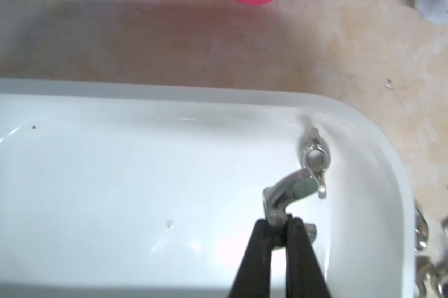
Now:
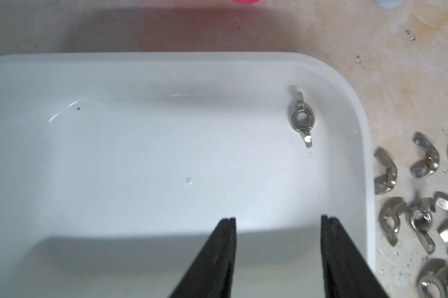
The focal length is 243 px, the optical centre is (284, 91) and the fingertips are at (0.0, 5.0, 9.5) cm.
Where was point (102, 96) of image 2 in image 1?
[64, 116]
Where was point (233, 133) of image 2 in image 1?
[228, 169]
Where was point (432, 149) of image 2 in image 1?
out of view
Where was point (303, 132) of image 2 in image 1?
[316, 175]
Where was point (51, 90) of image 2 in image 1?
[0, 110]
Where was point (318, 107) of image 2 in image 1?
[338, 147]
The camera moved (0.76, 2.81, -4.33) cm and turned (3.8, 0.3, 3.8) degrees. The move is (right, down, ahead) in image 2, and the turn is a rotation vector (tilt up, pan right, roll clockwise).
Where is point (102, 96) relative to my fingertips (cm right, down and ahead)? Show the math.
Same point in image 1: (64, 116)
Lens distortion: small
With the camera's turn undone = (64, 116) rotated by (-3.8, -0.3, -3.8) degrees = (62, 147)
Parallax in y = 147 - 96 = 51 px
Pixels from centre = 147 - 91 = 56 px
Depth = (focal length * move down - pixels from centre * move ahead) / parallax = (243 * 2.81 - 56 * (-4.33)) / 51 = (682.83 - (-242.48)) / 51 = 925.31 / 51 = 18.1 cm
Right of the camera = (x - centre x) * depth / focal length = (102 - 284) * 18.1 / 243 = -13.6 cm
Down from the camera = (y - centre y) * depth / focal length = (96 - 91) * 18.1 / 243 = 0.4 cm
From the fingertips = (right, down, depth) - fingertips = (-13.6, 0.4, 18.1) - (0.0, 5.0, 9.5) = (-13.6, -4.6, 8.6) cm
Between the fingers? no
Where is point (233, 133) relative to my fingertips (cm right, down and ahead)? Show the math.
Same point in image 1: (228, 169)
Lens distortion: small
With the camera's turn undone = (228, 169) rotated by (-3.8, -0.3, -3.8) degrees = (231, 191)
Parallax in y = 191 - 133 = 58 px
Pixels from centre = 191 - 91 = 100 px
Depth = (focal length * move down - pixels from centre * move ahead) / parallax = (243 * 2.81 - 100 * (-4.33)) / 58 = (682.83 - (-433)) / 58 = 1115.83 / 58 = 19.2 cm
Right of the camera ≈ -4.0 cm
Down from the camera ≈ 3.1 cm
From the fingertips = (right, down, depth) - fingertips = (-4.0, 3.1, 19.2) - (0.0, 5.0, 9.5) = (-4.0, -1.9, 9.7) cm
Between the fingers? no
